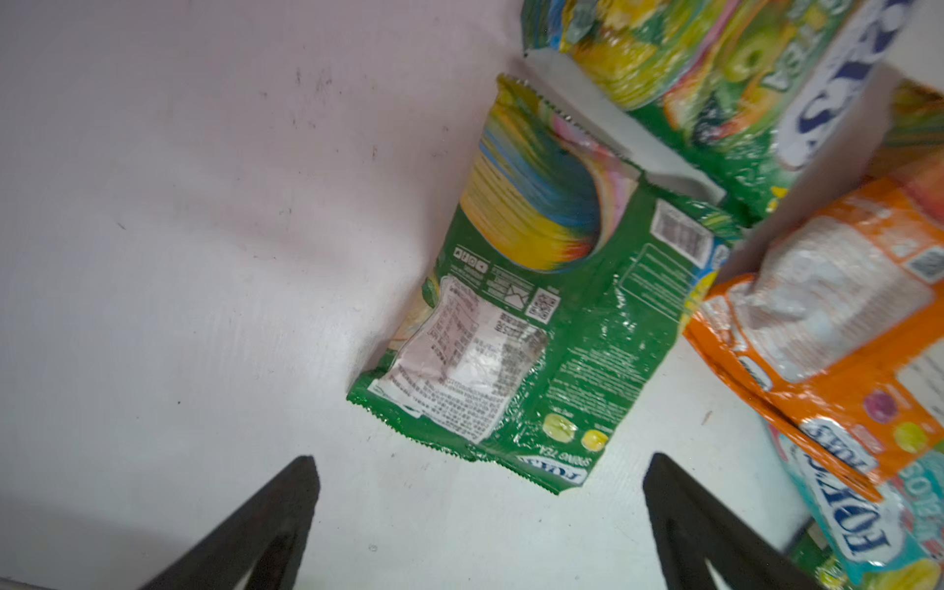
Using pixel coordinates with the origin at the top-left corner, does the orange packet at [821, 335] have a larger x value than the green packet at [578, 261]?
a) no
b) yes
b) yes
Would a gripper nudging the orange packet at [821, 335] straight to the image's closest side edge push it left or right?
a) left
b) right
b) right
